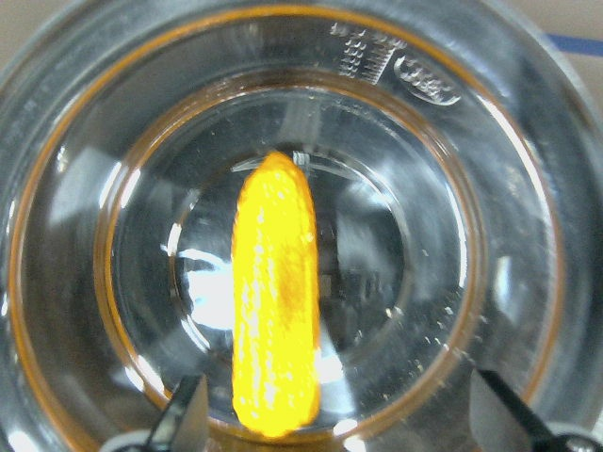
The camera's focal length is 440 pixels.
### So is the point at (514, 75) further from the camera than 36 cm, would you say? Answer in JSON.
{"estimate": false}

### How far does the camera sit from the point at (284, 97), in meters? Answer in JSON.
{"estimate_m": 0.215}

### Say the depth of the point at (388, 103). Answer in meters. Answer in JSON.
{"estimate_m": 0.204}

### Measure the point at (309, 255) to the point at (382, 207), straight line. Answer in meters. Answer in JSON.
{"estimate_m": 0.056}

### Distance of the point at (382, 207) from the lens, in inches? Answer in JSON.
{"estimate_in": 9.4}

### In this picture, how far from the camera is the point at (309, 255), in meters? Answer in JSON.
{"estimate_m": 0.208}

